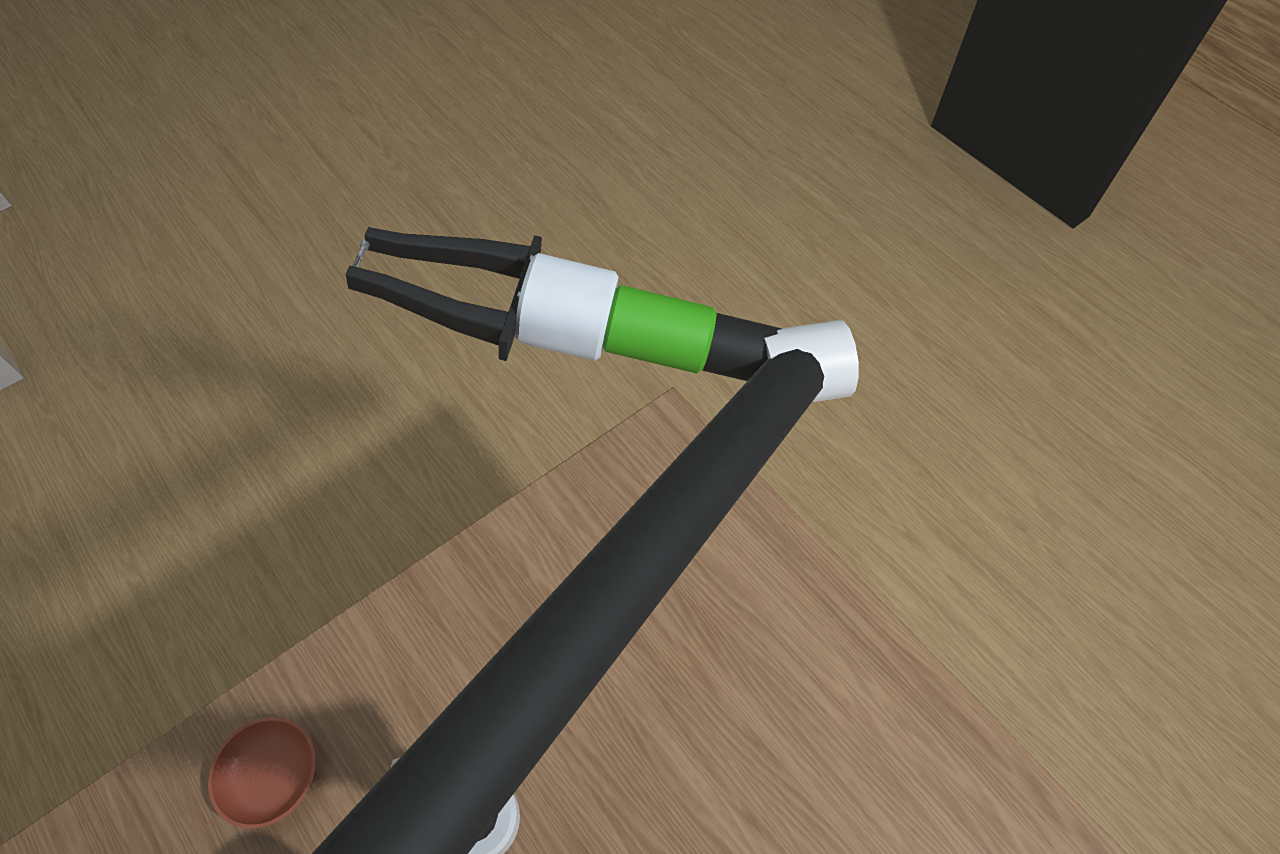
Prompt: Camera-to-bowl at (x=261, y=772) range? Reply in plain English.
Response: Close to 784 mm.

Prompt: What's the depth of pixel (x=443, y=116) in this frame? Reply in plain English.
Response: Approximately 2304 mm.

Prompt: distance from camera to pixel (x=799, y=378)? Reply in plain English.
Response: Maybe 574 mm.

Prompt: Relative to the camera, is pixel (x=261, y=723) nearer than pixel (x=164, y=720)? Reply YES or NO.
Response: YES

Prompt: Straight-line distance, pixel (x=799, y=378) to the bowl at (x=261, y=772)? Reply in plain English.
Response: They're about 598 mm apart.

Prompt: nearer the camera? pixel (x=320, y=548) or pixel (x=524, y=239)
Reply in plain English.
Response: Should be pixel (x=320, y=548).

